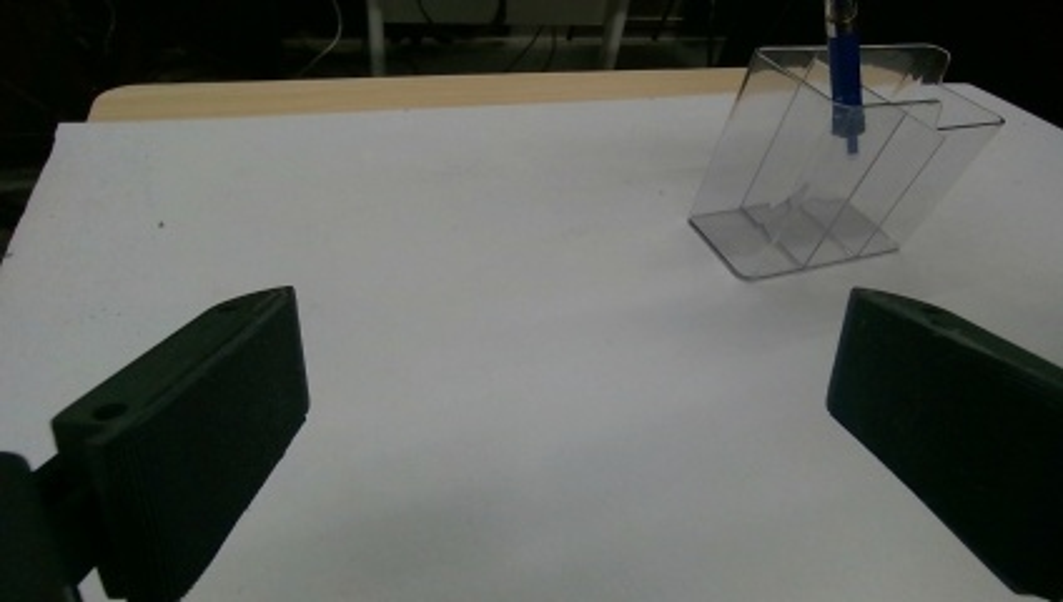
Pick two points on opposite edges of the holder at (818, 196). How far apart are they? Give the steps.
Actual span ≈ 13.6 cm
Edge pixels: (711, 164), (975, 157)
Apparent span = √((975 − 711)² + (164 − 157)²) = 264 px
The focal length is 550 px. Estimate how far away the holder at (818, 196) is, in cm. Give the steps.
Depth = focal length × actual span ÷ apparent span = 550 × 13.6 ÷ 264 = 28.3 cm
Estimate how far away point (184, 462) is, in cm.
6.3
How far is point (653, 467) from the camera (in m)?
0.209
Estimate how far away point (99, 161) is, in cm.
29.7
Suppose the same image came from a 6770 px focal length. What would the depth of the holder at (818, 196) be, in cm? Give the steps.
Depth = focal length × actual span ÷ apparent span = 6770 × 13.6 ÷ 264 = 348.8 cm
